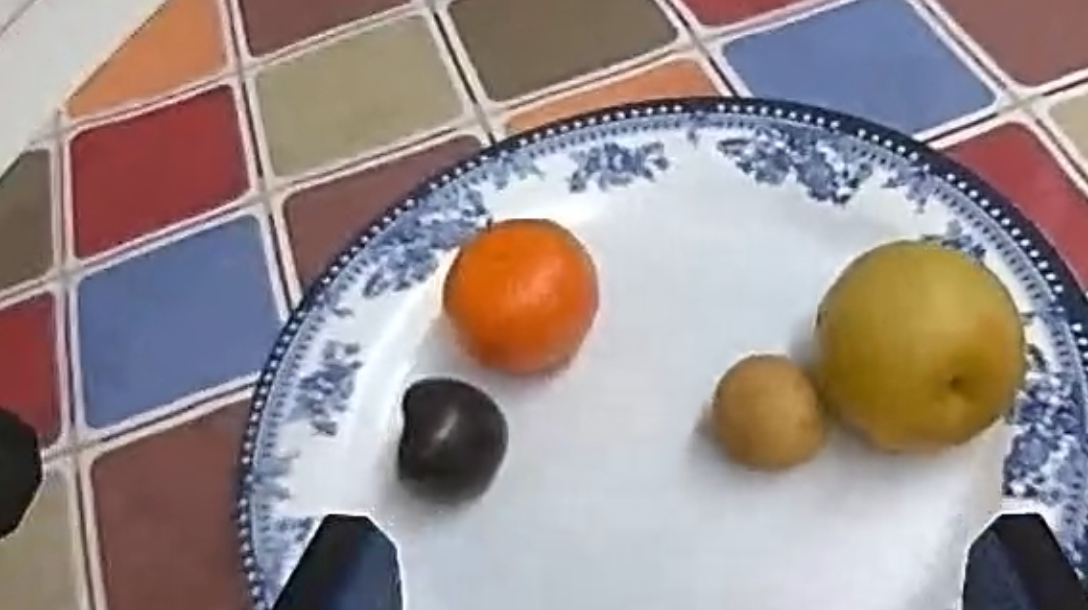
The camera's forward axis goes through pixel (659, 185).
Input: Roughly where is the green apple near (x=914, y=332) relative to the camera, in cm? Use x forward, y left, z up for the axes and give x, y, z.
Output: (25.7, -5.1, -2.5)
